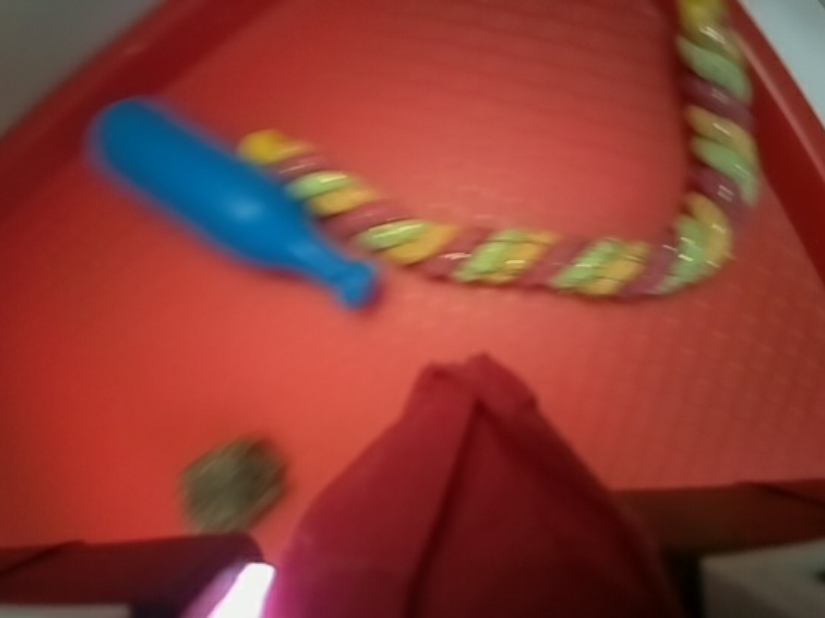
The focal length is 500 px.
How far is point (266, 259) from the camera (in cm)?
16.1
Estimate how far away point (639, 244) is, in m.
0.151
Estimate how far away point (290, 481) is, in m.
0.188
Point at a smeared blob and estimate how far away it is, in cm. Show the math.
Location: (233, 481)
Edges: (179, 489), (284, 480)
Apparent span = √((284 - 179)² + (489 - 480)²) = 105 px
True span ≈ 3.5 cm
Depth = focal length × true span / apparent span = 500 × 3.5 / 105 = 16.7 cm
